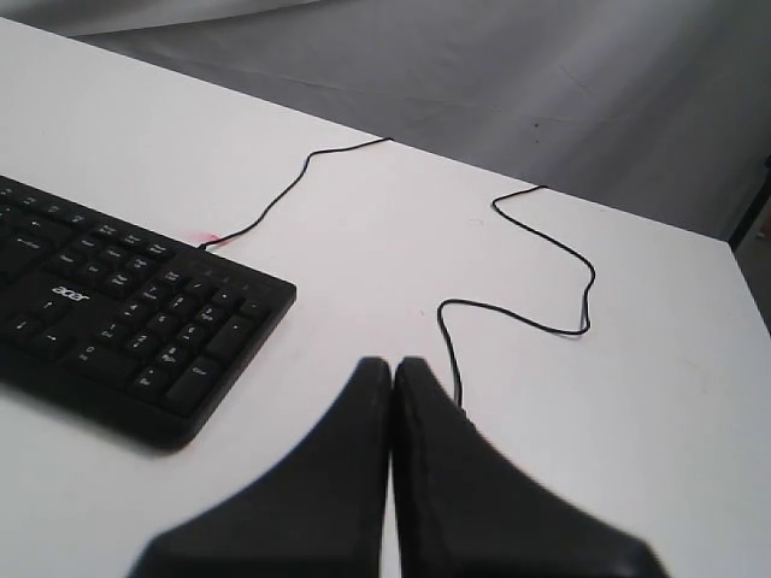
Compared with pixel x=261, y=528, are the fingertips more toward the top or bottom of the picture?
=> top
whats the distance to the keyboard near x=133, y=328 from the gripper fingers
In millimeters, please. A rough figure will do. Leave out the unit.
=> 264
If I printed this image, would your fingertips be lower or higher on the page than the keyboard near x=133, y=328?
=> lower
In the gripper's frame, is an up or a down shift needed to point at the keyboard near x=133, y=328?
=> down
